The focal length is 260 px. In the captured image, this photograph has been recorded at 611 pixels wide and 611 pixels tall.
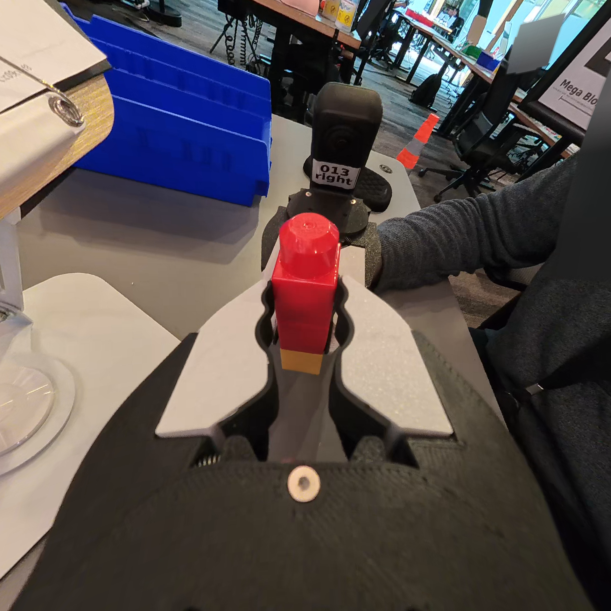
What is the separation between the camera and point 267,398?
0.233 ft

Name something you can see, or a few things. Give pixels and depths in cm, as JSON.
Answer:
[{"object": "orange block", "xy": [300, 362], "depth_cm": 18.7}, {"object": "blue bin", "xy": [185, 132], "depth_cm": 29.0}, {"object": "top red block", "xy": [305, 297], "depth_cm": 12.8}]

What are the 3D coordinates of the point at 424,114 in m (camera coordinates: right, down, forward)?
(1.875, -2.994, 4.023)

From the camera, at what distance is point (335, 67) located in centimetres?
166.1

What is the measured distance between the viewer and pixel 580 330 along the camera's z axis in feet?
0.896

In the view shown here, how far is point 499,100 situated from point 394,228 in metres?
2.600

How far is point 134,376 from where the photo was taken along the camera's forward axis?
0.218 meters

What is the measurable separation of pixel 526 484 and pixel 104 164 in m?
0.455

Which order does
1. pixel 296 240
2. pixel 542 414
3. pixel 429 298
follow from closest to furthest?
pixel 296 240
pixel 542 414
pixel 429 298

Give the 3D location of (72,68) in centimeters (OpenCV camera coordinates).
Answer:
(-11.4, -11.6, 12.5)

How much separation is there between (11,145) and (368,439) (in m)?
0.151

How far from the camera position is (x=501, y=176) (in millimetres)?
3329

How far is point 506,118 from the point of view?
234.6 cm

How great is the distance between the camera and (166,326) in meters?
0.252

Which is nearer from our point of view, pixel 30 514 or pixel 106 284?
pixel 30 514

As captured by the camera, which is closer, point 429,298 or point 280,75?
point 429,298

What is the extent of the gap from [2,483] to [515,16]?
7.442 m

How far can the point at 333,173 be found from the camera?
215 mm
